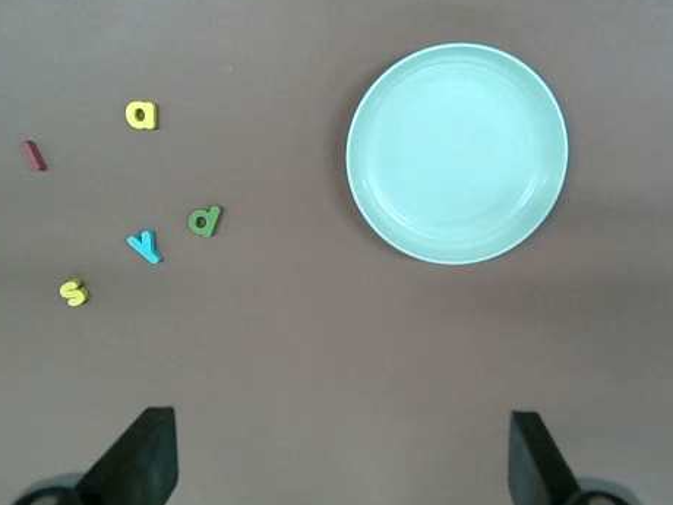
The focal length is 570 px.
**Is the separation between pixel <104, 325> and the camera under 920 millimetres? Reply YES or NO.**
YES

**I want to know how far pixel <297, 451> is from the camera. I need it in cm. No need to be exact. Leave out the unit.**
63

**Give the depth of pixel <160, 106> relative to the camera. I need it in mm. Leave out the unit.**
525

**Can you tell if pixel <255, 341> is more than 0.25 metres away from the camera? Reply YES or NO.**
YES

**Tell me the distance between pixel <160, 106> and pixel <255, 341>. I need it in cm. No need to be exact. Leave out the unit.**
25

